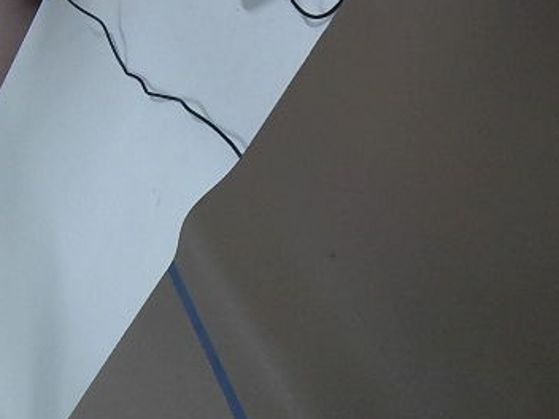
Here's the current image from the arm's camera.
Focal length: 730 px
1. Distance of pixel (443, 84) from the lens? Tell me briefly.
About 381 mm.
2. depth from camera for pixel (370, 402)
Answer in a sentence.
I'd say 383 mm.
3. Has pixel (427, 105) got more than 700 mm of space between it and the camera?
No
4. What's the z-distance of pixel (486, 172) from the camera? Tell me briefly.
Maybe 351 mm.
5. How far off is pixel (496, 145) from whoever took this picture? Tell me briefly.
Depth: 349 mm.
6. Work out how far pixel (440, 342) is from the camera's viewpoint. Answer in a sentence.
Its depth is about 355 mm.
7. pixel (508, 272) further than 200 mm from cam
Yes
